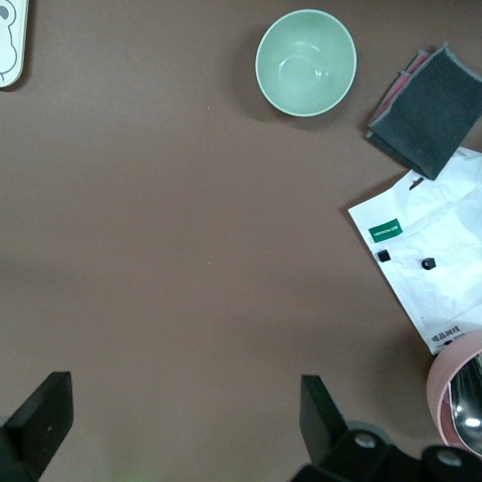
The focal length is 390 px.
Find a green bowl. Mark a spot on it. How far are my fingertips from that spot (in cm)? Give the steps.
Where the fingertips would meet: pixel (189, 384), depth ≈ 16.4 cm
Green bowl: pixel (305, 59), depth ≈ 50.0 cm
Ahead = object depth − fingertip depth = 50.0 − 16.4 = 33.6 cm
Right of the fingertips ≈ 12.7 cm
Down from the fingertips ≈ -29.6 cm
Straight-line distance = √(ahead² + right² + down²) = √(33.6² + 12.7² + (-29.6)²) = 46.5 cm
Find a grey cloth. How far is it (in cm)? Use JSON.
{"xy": [432, 112], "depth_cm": 50.8}
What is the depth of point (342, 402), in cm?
60.8
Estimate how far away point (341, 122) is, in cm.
52.6
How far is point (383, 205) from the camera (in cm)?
53.8
